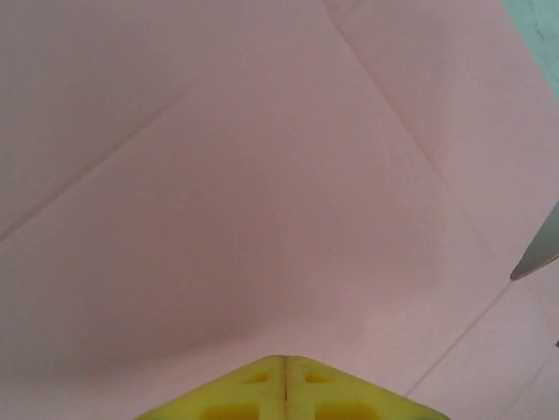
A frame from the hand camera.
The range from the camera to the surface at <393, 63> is 12 centimeters.
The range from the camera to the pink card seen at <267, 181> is 11 centimeters.
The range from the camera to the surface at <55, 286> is 9 centimeters.
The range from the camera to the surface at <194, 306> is 10 centimeters.
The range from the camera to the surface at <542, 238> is 14 centimeters.
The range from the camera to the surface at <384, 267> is 12 centimeters.
